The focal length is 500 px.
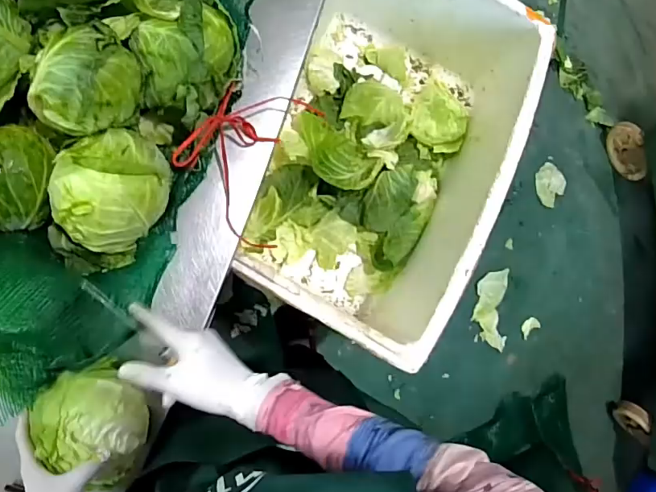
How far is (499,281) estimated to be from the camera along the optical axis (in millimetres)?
1473

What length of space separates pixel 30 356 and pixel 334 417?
0.328 meters

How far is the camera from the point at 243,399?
436 mm

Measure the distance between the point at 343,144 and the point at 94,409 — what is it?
758 mm

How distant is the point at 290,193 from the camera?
1012 millimetres

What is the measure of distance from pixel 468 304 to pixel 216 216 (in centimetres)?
105.5

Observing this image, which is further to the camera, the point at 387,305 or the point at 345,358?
the point at 345,358

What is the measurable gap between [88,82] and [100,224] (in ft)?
0.472

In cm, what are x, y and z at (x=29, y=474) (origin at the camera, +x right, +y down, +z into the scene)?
(-28.5, 24.8, 40.3)

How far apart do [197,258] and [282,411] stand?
0.239 metres

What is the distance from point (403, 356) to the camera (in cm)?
71.1

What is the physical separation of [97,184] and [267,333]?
95.2 cm

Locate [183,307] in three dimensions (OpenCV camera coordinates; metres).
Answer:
(-0.169, 0.075, 0.566)

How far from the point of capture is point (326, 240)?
1015 mm

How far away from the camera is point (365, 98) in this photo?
1.022 meters

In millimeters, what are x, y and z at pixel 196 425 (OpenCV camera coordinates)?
(-131, 196, 497)

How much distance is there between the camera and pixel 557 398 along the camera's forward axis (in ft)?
4.908

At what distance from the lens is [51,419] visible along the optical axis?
1.355 ft

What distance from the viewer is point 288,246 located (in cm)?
101.6
